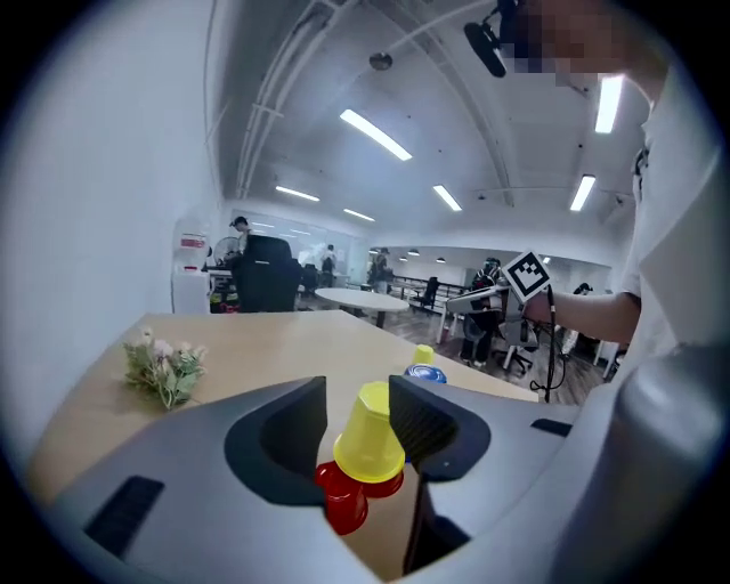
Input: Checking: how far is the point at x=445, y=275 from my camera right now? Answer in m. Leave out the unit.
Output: 5.57
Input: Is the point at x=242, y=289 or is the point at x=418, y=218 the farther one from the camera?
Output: point at x=418, y=218
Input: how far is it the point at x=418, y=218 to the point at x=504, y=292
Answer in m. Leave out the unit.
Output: 6.12
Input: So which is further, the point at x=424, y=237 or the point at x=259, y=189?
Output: point at x=424, y=237
